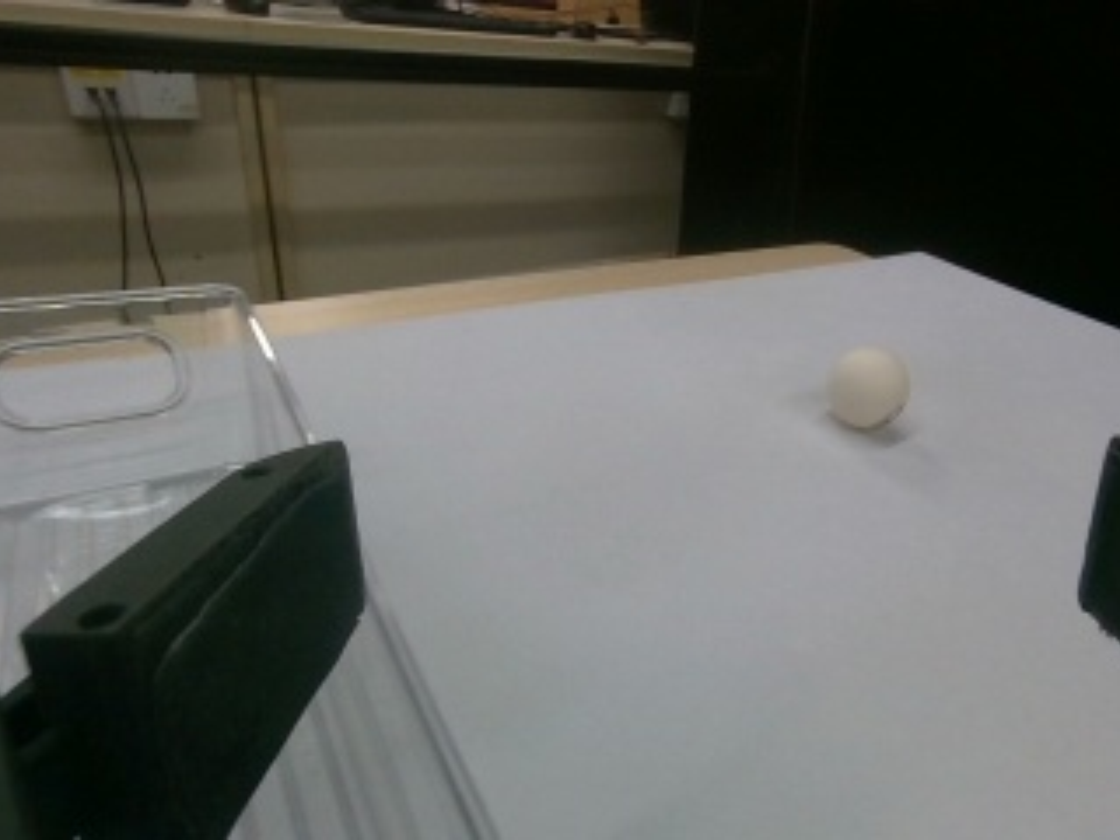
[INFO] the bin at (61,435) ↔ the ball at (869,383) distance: 32.3 centimeters.
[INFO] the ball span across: 3.7 centimeters.
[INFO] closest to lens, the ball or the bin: The bin.
